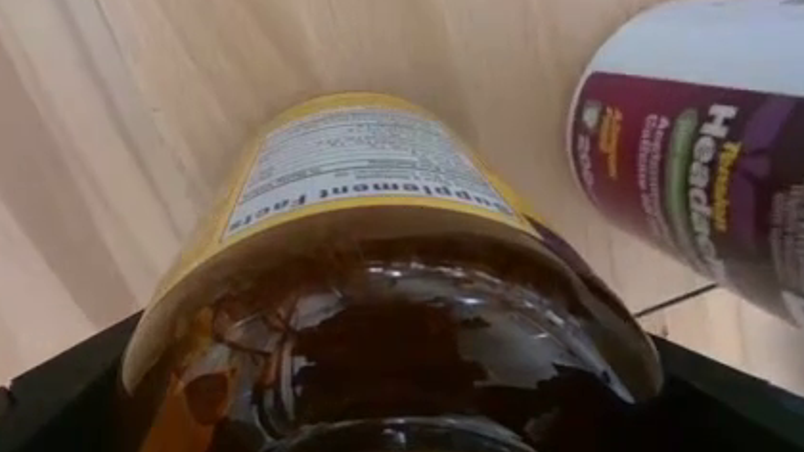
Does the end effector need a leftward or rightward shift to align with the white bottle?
Right
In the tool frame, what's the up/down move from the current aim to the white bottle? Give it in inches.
Up: 1.4 inches
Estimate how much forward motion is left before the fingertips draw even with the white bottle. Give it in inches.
0.3 inches
